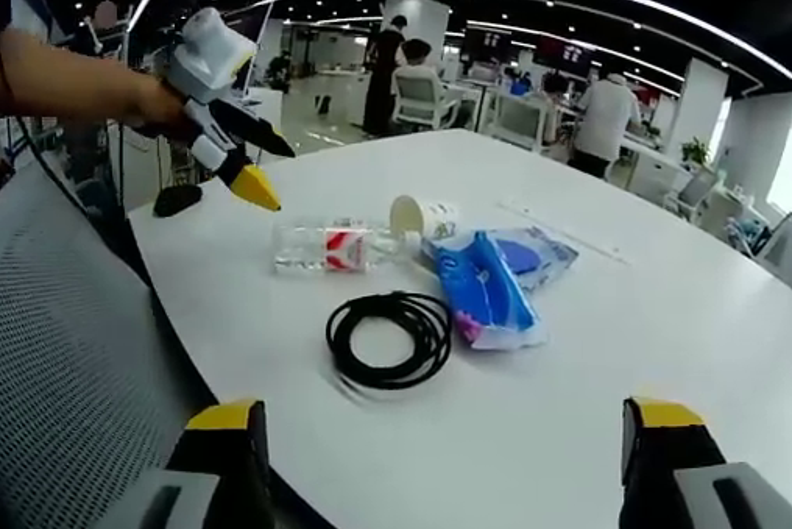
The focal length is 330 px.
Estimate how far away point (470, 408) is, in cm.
25.6
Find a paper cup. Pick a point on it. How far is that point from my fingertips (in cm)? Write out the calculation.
Where the fingertips would meet: pixel (470, 396), depth ~ 12.8 cm
Paper cup: pixel (434, 220), depth ~ 42.2 cm
Ahead = object depth - fingertip depth = 42.2 - 12.8 = 29.4 cm
Right of the fingertips ~ -2.3 cm
Down from the fingertips ~ -10.8 cm
Straight-line distance = sqrt(ahead**2 + right**2 + down**2) = sqrt(29.4**2 + (-2.3)**2 + (-10.8)**2) = 31.4 cm
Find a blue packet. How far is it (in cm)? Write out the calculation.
Pixel: (493, 314)
Edges: (450, 305), (518, 283)
Span in the image = sqrt((518 - 450)**2 + (305 - 283)**2) = 71 px
Real span ~ 7.4 cm
Depth = focal length * real span / span in the image = 330 * 7.4 / 71 = 34.4 cm
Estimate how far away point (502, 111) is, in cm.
249.8
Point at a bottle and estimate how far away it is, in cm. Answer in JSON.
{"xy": [351, 245], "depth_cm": 36.3}
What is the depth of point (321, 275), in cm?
36.7
